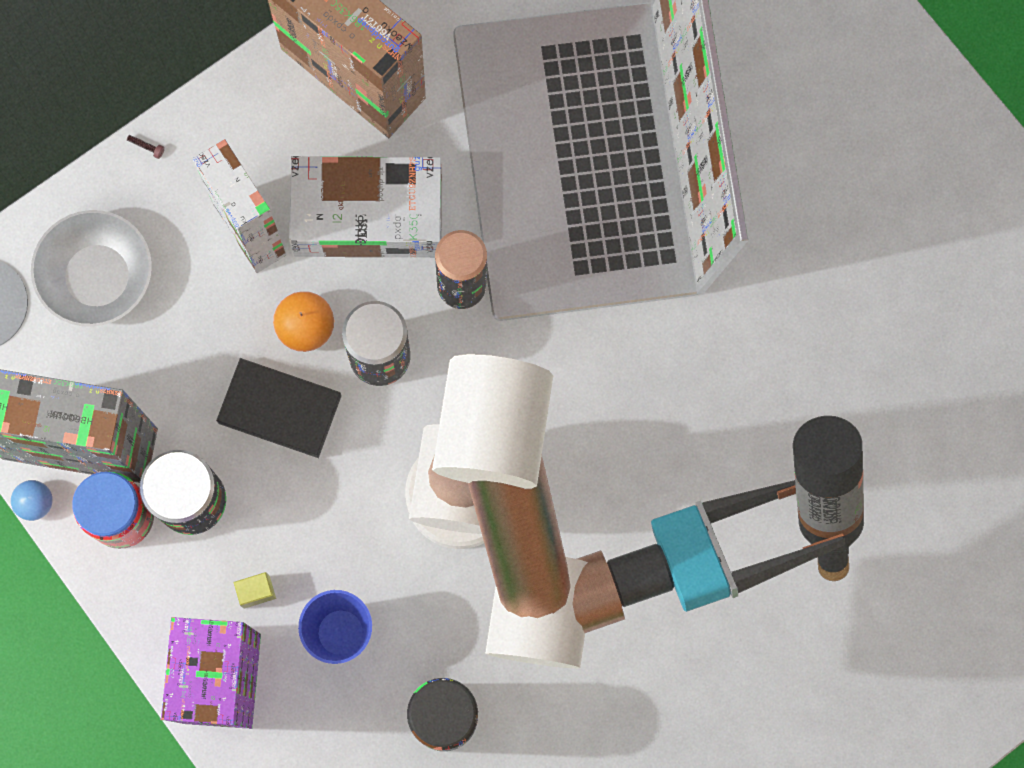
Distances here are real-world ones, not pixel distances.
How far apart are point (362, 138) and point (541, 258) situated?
0.787ft

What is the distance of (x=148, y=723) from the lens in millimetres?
2812

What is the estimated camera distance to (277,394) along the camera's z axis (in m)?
2.086

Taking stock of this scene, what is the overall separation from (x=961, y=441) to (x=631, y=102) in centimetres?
51.3

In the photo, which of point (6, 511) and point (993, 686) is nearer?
point (993, 686)

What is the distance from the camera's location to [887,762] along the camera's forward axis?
2046 millimetres

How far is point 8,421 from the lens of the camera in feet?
6.163

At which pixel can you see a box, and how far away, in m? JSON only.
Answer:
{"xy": [365, 206], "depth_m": 2.083}

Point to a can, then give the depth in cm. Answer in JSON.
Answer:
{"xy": [183, 492], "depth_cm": 197.6}

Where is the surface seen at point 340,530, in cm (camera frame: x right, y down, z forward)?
(-18.1, 15.4, 208.2)

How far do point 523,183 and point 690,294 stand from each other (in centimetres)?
21.8

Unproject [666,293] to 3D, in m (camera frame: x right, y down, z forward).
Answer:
(0.166, -0.097, 2.127)

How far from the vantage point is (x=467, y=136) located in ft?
7.090

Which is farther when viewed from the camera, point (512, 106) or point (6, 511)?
point (6, 511)

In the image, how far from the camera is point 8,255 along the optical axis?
2132mm

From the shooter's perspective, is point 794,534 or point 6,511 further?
point 6,511

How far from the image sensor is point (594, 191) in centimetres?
214.6

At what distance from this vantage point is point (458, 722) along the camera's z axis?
6.252 feet

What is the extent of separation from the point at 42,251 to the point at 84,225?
5.3cm
